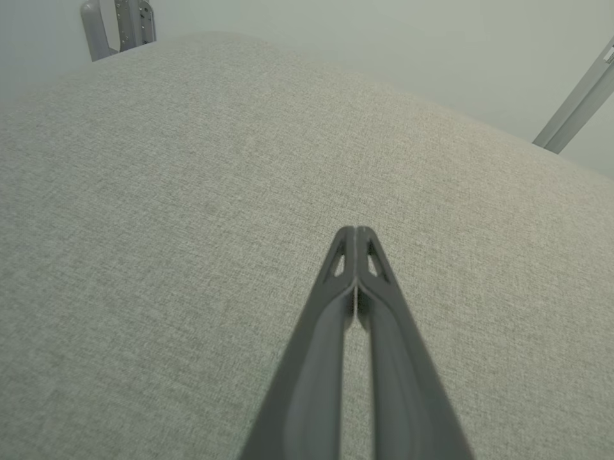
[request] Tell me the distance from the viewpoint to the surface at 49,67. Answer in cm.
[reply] 64.3 centimetres
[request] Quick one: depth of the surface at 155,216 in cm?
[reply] 18.4 centimetres
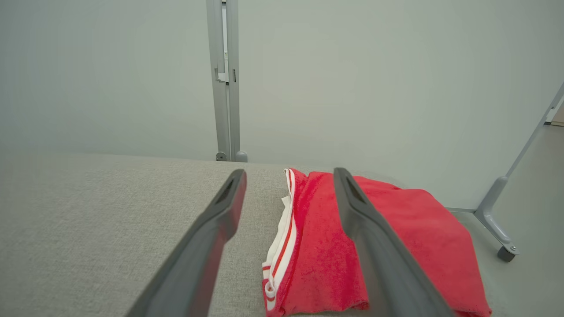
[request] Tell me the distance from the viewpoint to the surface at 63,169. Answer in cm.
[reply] 36.1 centimetres
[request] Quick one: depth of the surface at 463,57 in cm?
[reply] 58.6 centimetres
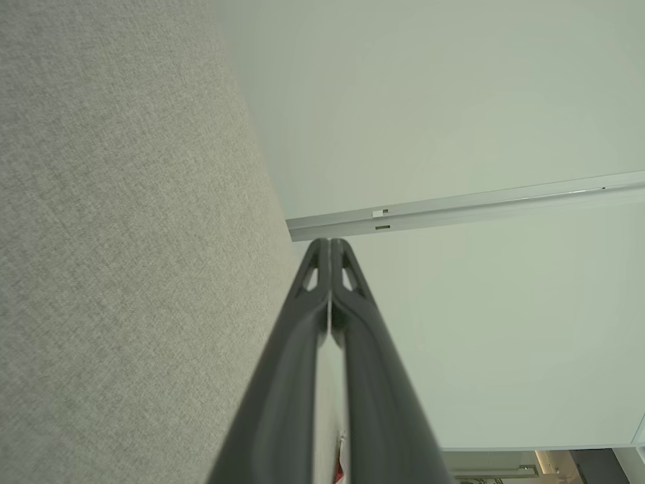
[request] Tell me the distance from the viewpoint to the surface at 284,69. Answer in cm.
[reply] 61.6 centimetres
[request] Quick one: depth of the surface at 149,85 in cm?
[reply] 20.4 centimetres
